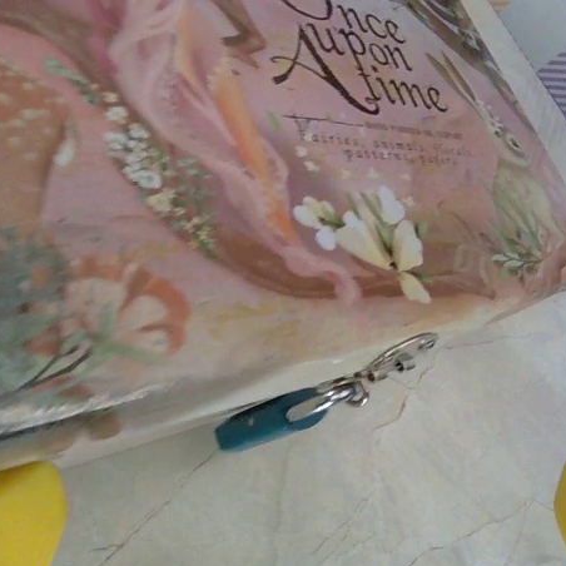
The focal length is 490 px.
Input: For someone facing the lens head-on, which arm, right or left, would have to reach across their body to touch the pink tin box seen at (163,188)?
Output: left
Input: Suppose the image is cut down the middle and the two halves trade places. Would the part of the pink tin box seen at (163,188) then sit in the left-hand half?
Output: no
